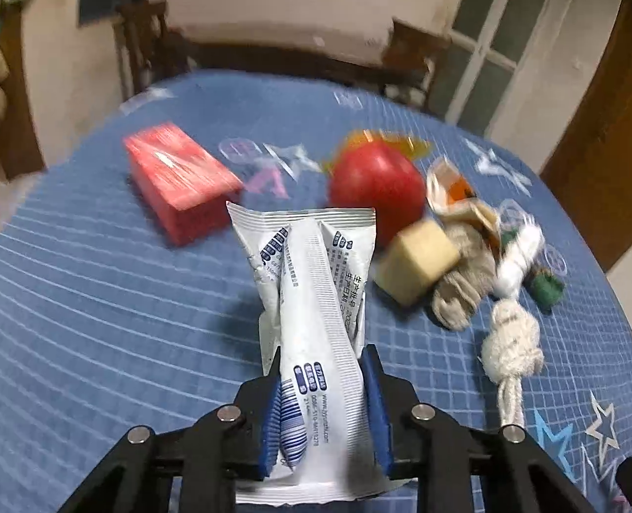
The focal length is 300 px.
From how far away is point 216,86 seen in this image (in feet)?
1.478

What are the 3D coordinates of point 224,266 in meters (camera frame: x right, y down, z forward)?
(-0.062, 0.006, 0.197)

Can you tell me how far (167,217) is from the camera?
19.4cm

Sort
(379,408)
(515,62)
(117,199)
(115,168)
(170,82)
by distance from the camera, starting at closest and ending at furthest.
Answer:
(379,408) < (117,199) < (115,168) < (170,82) < (515,62)

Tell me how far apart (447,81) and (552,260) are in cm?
222.4

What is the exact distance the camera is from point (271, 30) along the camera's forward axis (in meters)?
1.120

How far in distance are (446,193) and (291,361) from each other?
0.615 ft

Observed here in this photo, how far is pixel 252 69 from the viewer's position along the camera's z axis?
0.873m

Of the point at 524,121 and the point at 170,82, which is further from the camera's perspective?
the point at 524,121

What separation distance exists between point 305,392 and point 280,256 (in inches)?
2.45

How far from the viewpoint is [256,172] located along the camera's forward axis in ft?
0.915

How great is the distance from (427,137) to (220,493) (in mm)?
503

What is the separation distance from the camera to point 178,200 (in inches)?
7.23

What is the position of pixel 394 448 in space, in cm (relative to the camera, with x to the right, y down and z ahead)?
(2.0, 4.8, 6.3)

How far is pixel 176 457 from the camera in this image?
5.8 centimetres

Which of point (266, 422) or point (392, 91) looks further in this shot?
point (392, 91)

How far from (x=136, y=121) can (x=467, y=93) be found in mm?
2405

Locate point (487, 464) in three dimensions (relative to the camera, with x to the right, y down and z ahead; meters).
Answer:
(0.045, 0.053, 0.055)

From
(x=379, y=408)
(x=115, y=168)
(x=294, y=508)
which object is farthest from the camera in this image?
(x=115, y=168)

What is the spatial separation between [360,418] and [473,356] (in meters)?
0.130

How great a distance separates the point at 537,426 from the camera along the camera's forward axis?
146 mm

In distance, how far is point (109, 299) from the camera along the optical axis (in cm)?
16.1

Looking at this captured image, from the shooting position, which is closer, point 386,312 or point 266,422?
point 266,422
